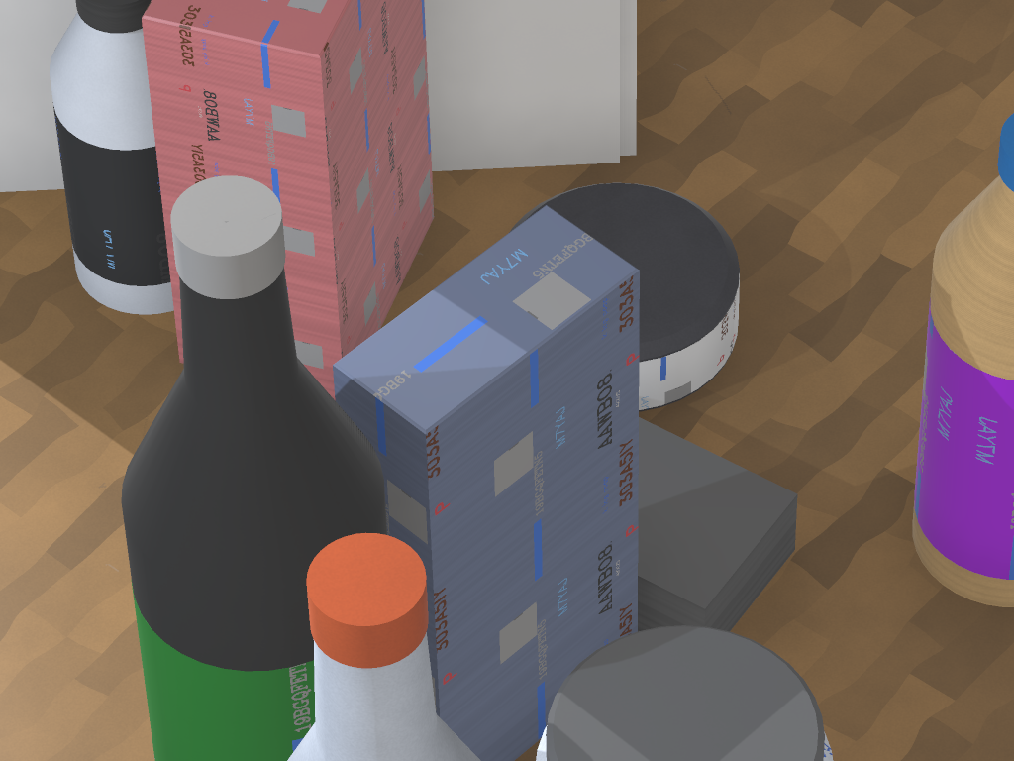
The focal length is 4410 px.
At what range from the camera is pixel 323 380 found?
1.535m

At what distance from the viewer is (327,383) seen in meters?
1.536

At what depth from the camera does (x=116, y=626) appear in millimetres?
1478

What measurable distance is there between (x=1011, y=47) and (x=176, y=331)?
341 mm

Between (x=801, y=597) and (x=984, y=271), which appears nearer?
(x=984, y=271)

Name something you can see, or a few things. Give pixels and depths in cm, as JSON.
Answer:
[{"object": "box", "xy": [512, 469], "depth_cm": 133.0}]

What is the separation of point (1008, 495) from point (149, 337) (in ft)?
1.058

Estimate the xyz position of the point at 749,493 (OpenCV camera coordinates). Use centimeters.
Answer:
(8.1, 3.8, 147.2)

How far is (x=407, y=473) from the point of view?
1302 millimetres

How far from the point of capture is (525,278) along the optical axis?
4.327ft

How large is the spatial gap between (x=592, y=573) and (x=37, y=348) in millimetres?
259

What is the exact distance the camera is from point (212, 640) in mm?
1267

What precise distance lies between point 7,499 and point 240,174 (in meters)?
0.145

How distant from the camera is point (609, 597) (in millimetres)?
1424

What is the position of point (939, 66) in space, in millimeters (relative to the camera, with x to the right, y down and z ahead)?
(161, -117, 1646)

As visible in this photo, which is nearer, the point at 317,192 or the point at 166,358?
the point at 317,192

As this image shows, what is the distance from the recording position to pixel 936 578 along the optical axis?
58.43 inches

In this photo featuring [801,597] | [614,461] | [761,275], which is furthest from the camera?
[761,275]
